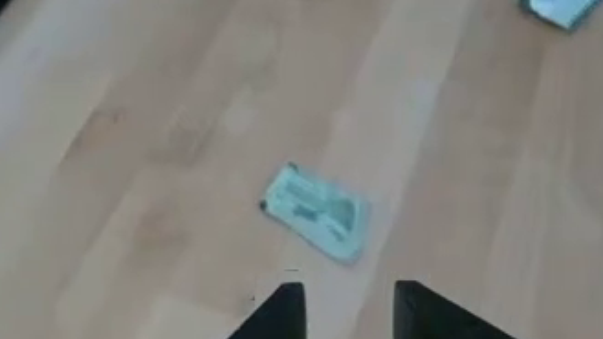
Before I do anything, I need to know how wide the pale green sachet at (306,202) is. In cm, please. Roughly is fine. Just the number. 3
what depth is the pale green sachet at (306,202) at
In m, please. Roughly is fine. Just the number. 0.30
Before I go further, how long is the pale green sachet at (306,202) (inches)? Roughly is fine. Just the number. 2
